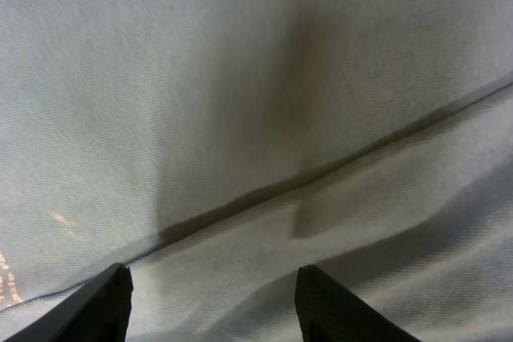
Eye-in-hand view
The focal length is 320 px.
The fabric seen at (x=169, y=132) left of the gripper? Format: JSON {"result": true}
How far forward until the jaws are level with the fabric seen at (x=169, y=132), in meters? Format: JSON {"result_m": 0.031}
